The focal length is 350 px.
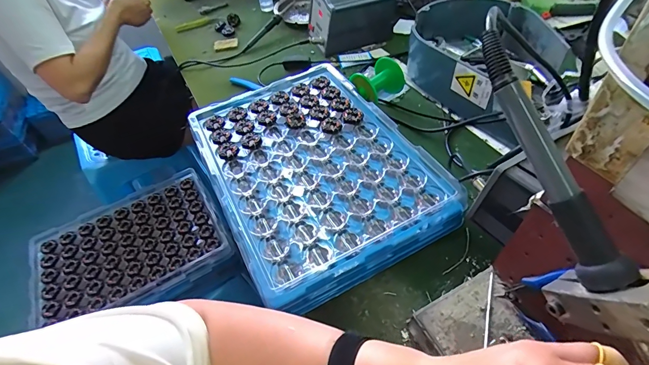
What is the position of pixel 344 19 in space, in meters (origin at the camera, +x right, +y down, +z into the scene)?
(0.042, -0.337, 0.729)

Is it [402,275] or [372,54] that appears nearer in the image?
[402,275]

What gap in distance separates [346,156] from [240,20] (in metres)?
0.62

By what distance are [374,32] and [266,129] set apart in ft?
1.26

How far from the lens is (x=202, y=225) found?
761 millimetres

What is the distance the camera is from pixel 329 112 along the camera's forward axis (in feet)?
1.87

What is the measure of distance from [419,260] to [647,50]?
0.31 metres

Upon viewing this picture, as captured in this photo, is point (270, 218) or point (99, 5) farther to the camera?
point (99, 5)

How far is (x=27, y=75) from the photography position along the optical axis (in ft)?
2.75

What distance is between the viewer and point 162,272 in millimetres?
695

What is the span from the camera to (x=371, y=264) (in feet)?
1.34

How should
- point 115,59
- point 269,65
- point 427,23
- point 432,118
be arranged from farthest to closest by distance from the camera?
point 115,59 > point 269,65 > point 427,23 > point 432,118

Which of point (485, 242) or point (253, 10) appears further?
point (253, 10)

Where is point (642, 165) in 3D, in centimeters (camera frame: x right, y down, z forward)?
(13.5, -0.7, 15.0)

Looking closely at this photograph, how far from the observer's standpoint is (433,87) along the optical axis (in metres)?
0.66

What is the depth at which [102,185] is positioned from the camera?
4.130 feet

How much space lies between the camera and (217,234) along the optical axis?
2.439 feet

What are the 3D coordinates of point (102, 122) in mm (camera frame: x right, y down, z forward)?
(-624, -169, 990)

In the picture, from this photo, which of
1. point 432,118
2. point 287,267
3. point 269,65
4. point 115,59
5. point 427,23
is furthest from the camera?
point 115,59

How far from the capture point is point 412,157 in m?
0.49

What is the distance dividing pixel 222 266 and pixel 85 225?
0.34 m

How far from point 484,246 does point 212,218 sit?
55.6 centimetres

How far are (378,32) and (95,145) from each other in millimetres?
878
